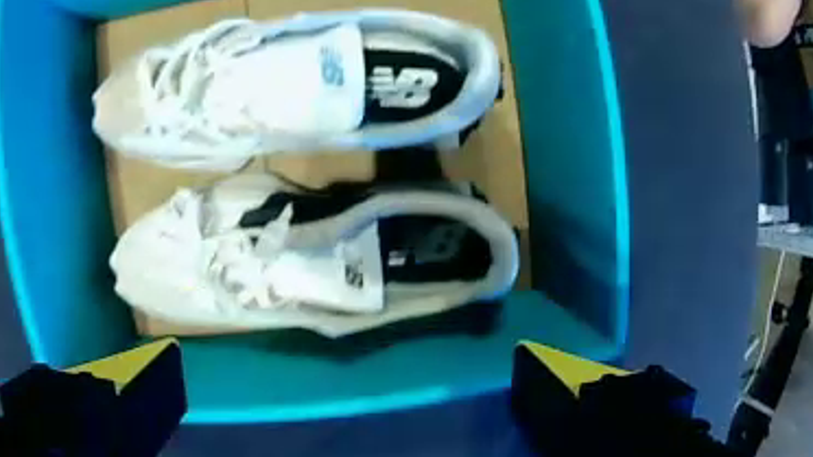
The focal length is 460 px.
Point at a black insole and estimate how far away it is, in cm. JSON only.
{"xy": [409, 81], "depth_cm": 27.4}
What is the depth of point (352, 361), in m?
0.290
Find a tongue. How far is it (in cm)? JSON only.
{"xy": [302, 81], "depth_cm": 26.1}
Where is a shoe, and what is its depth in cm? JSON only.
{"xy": [254, 250], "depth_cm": 27.6}
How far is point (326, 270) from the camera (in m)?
0.266
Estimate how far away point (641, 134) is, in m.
0.371
